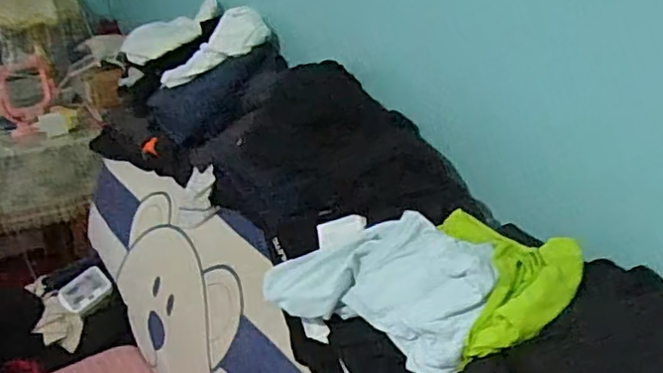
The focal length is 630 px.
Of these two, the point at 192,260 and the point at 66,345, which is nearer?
the point at 192,260

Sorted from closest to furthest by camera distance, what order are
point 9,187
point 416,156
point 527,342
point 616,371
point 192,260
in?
point 616,371 → point 527,342 → point 416,156 → point 192,260 → point 9,187

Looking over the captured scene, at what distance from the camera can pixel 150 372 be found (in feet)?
4.10

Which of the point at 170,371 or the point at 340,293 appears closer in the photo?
the point at 340,293

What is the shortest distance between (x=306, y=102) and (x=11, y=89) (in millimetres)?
1073

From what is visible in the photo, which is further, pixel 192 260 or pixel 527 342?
pixel 192 260

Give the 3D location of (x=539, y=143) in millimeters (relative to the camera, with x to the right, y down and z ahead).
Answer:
(267, -55, 815)

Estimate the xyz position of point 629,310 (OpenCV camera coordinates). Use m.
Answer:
(0.269, 0.111, 0.575)

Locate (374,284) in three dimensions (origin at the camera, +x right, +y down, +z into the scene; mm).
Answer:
(50, 115, 746)

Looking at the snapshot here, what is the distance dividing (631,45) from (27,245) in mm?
1658

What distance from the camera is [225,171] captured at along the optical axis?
3.575ft

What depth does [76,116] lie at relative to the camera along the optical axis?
1782 millimetres

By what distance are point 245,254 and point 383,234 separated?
14.36 inches

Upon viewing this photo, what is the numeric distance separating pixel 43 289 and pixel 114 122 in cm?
41.6

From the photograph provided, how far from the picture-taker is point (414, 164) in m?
0.87

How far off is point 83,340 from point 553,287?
1.07m

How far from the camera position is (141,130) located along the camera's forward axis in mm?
1346

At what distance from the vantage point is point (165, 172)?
1.30 m

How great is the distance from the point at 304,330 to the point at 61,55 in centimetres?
144.0

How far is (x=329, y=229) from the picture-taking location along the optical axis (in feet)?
2.85

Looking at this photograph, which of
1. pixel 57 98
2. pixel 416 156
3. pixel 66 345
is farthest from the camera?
pixel 57 98

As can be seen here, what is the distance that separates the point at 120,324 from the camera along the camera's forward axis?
1386 millimetres

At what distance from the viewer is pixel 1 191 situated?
1617mm
